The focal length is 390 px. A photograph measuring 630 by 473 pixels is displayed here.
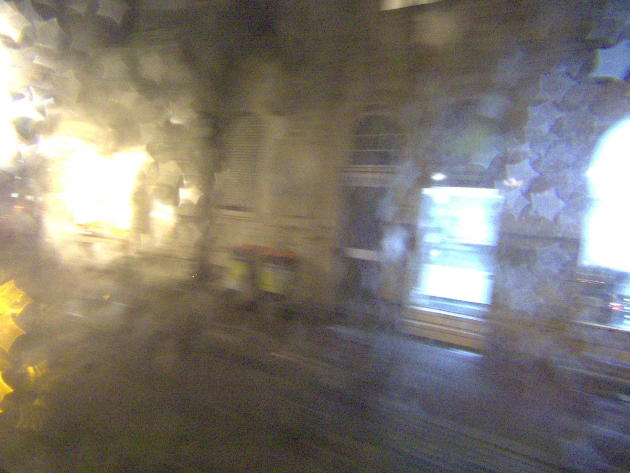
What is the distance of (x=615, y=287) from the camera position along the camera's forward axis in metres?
5.44

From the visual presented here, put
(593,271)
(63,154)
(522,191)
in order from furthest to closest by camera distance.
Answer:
(63,154)
(522,191)
(593,271)

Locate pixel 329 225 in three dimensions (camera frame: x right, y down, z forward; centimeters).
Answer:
(26, -19, 726)

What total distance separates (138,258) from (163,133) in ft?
9.16

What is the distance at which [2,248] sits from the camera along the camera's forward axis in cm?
1134

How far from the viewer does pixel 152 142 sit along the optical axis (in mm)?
8793

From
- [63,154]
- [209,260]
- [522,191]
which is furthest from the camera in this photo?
[63,154]

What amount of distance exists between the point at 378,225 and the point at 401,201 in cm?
63

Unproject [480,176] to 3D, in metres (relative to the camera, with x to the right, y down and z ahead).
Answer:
(2.64, -0.92, 6.38)

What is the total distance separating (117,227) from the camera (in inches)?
361

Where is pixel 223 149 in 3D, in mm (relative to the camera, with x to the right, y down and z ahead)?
(-1037, -937, 4343)

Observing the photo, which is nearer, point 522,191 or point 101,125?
point 522,191

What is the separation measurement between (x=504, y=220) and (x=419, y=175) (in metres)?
1.46

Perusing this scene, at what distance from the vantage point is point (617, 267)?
537 centimetres

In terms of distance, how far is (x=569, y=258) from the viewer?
219 inches

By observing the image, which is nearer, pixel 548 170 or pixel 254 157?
pixel 548 170

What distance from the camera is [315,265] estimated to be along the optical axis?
7286mm

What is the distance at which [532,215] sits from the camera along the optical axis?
5.88m

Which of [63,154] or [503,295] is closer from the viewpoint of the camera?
[503,295]

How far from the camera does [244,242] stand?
782 cm

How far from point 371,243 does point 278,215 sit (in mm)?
1875

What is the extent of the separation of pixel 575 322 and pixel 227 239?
19.8 ft

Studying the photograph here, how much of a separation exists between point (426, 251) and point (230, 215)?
3.87 metres
